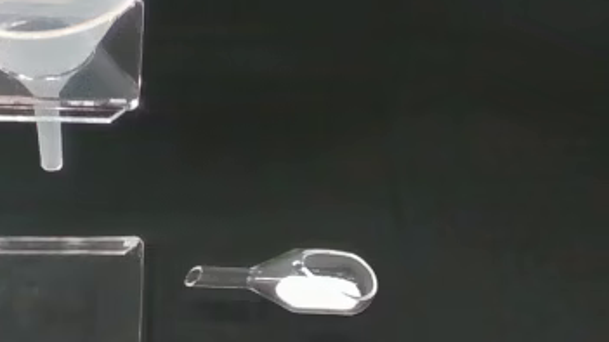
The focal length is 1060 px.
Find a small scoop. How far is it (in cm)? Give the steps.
Pixel: (316, 282)
Opposite edges: (186, 276), (377, 284)
Span in pixels = sqrt((377 - 186)^2 + (284 - 276)^2) = 191 px
Actual span ≈ 10.7 cm
Depth = focal length * actual span / span in pixels = 1060 * 10.7 / 191 = 59.4 cm
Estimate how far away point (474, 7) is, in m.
0.822
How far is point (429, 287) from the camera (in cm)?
60.8
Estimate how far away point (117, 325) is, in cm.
56.8
